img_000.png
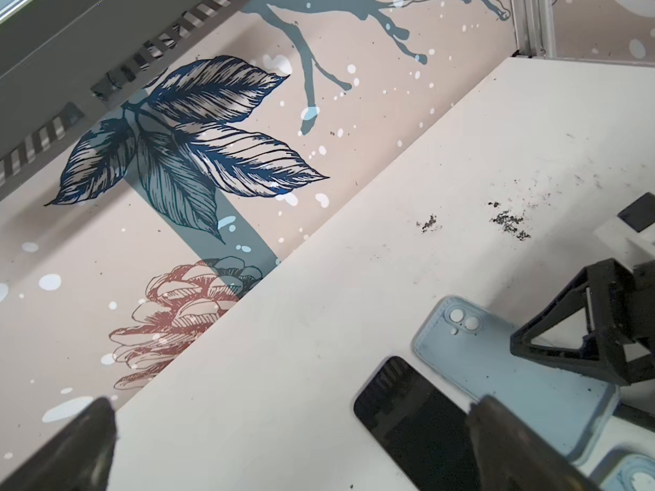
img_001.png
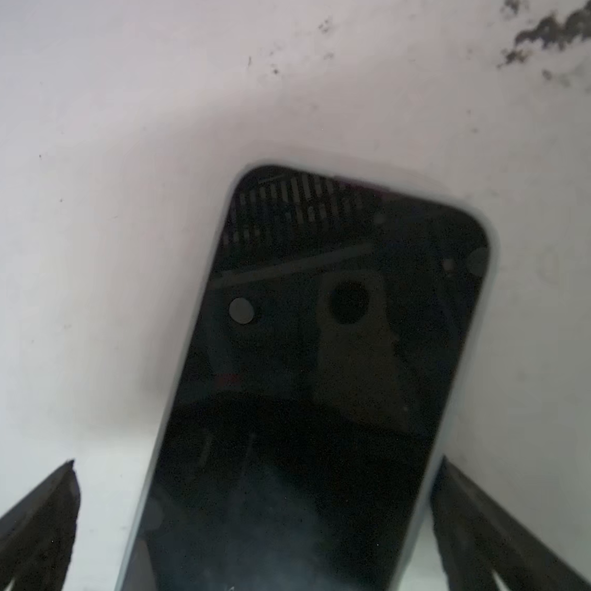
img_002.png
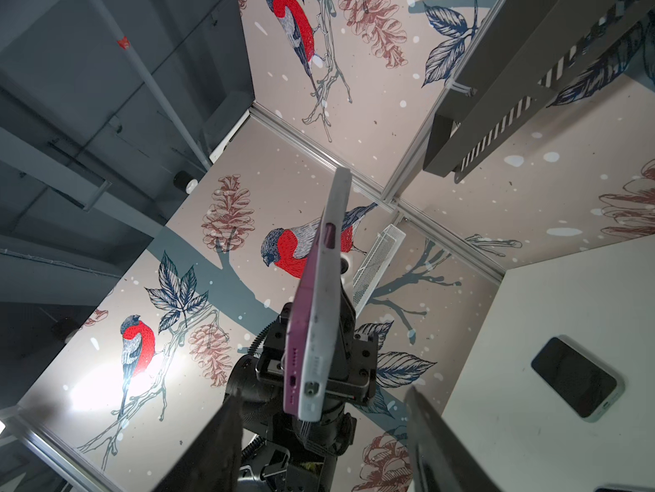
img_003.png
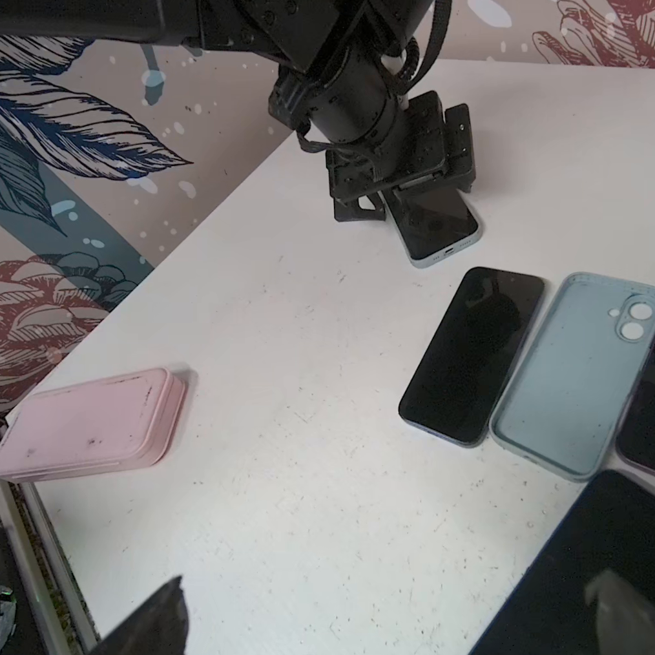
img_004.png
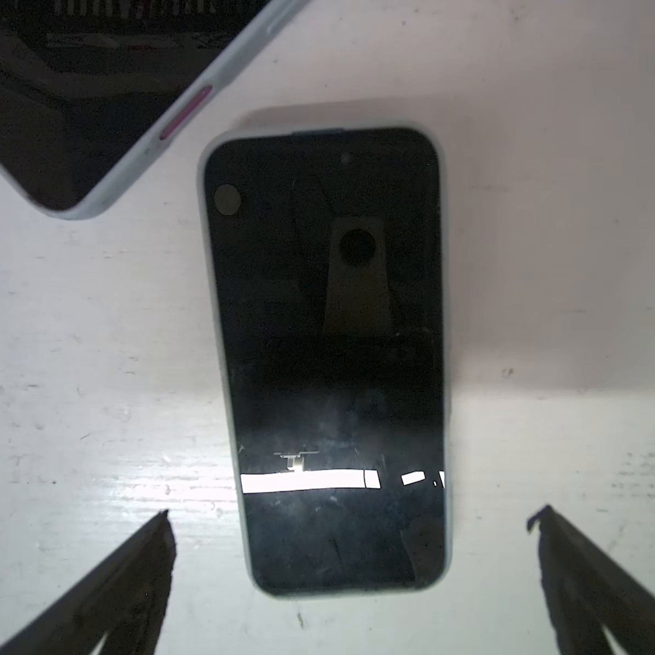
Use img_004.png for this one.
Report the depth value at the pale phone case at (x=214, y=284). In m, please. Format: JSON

{"result_m": 0.116}

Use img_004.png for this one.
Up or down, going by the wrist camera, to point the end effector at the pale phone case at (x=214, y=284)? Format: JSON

{"result": "up"}

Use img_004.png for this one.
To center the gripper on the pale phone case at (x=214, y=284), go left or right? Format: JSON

{"result": "left"}

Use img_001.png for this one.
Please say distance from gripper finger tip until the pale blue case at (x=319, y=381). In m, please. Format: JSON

{"result_m": 0.031}

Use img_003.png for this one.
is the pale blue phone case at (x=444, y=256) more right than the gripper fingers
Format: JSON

{"result": true}

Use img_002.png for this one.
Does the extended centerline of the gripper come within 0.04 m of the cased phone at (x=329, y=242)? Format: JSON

{"result": true}

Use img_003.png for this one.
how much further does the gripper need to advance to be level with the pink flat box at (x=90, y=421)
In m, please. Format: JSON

{"result_m": 0.284}

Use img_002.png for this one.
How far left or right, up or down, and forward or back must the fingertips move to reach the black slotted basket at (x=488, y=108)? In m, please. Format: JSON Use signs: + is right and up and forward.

{"right_m": 0.183, "up_m": 0.076, "forward_m": 0.287}

